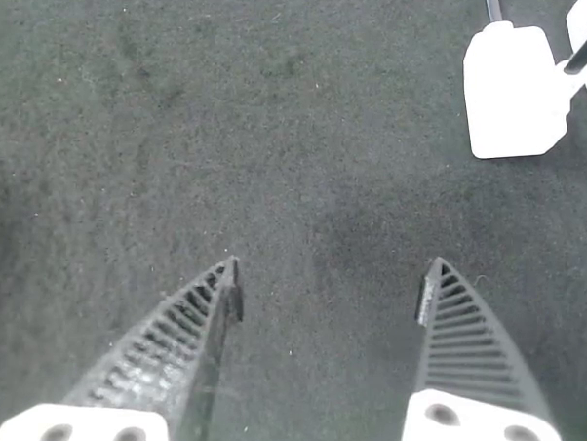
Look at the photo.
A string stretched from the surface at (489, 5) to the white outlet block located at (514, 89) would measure 6 cm.
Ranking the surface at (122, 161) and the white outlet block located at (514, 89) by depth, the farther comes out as the surface at (122, 161).
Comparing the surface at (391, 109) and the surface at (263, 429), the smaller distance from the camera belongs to the surface at (263, 429).
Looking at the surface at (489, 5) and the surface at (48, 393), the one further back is the surface at (489, 5).
